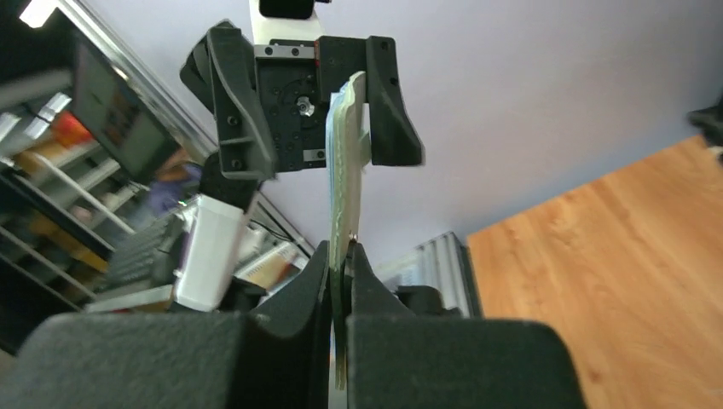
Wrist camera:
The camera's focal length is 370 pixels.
**Tell me the distance from the camera to the spot at (x=606, y=39). Give it in m.**
Around 0.6 m.

**What distance is there between the spot at (x=102, y=138) and the spot at (x=51, y=133)? Give it in m.**
Around 4.0 m.

**Could you estimate how far the spot at (x=136, y=25) is from the camera? Give it in m.**
Around 0.6 m.

**Kindly provide the distance between the spot at (x=23, y=214) and the spot at (x=136, y=25). Give it in m.**
Around 4.3 m.

**So is the spot at (x=102, y=138) further from the camera than 0.29 m, would you say? Return a boolean.**
True

**Could you work out the distance between the spot at (x=606, y=39) and the spot at (x=18, y=46)? Give it in m.**
Around 4.6 m.

